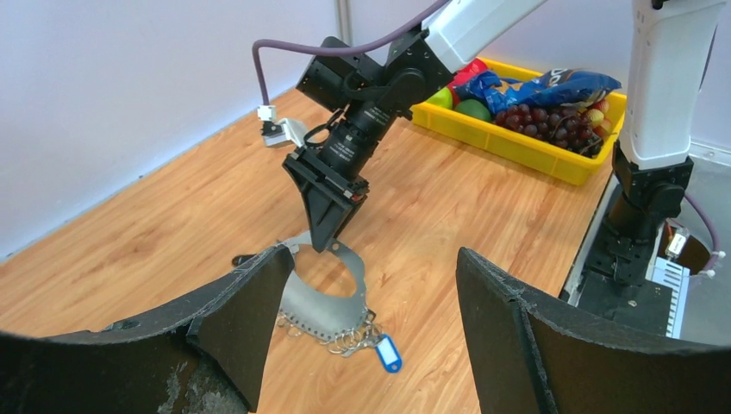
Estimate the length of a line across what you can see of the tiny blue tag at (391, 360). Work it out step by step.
Physical size: about 4.1 cm
Edge pixels: (381, 339), (397, 372)
Size in the image = sqrt((397 - 381)^2 + (372 - 339)^2) = 37 px
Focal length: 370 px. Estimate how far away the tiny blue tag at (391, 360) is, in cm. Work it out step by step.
Depth = focal length * physical size / size in the image = 370 * 4.1 / 37 = 41.0 cm
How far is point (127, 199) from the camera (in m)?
0.656
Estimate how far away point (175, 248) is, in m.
0.570
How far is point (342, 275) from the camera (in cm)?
52.1
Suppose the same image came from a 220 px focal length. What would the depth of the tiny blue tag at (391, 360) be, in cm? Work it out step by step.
Depth = focal length * physical size / size in the image = 220 * 4.1 / 37 = 24.4 cm
